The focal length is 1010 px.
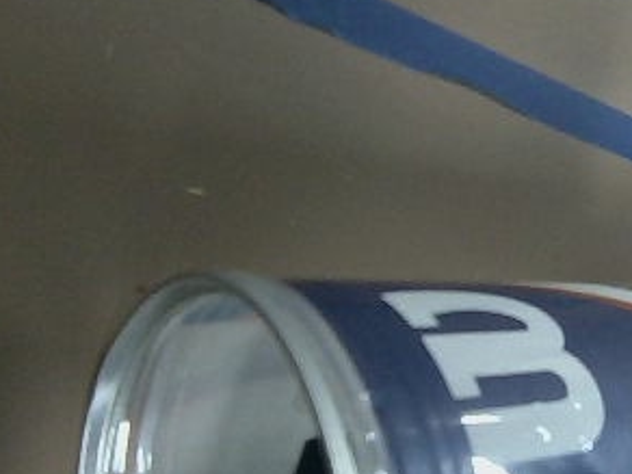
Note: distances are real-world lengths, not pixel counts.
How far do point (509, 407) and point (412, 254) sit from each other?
70mm

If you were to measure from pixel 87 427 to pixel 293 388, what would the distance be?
0.115 feet

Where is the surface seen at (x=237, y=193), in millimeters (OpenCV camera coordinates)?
(-13, -8, 182)

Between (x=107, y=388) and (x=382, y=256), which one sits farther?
(x=382, y=256)

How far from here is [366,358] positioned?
13.7cm

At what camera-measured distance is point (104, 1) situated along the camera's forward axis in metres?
0.160

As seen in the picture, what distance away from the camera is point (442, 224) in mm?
210

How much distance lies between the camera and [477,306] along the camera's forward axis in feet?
0.521

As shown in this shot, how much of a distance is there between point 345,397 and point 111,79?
65 millimetres

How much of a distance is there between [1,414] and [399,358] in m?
0.069

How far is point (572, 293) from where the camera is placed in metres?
0.178

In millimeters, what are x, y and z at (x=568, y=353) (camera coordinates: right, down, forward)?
(39, 18, 156)

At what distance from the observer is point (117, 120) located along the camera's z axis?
0.166m

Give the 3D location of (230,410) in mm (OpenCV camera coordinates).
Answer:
(-15, 30, 182)

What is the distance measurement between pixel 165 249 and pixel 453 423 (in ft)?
0.212

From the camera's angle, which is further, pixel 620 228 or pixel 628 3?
pixel 620 228

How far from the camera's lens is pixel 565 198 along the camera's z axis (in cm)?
22.9

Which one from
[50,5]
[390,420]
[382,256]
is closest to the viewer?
[390,420]

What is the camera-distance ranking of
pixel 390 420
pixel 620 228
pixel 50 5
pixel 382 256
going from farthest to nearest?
pixel 620 228, pixel 382 256, pixel 50 5, pixel 390 420

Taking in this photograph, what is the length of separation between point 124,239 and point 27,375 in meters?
0.026

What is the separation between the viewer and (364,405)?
0.431 ft

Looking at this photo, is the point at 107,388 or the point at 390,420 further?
the point at 107,388

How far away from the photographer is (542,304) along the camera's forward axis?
0.547 feet
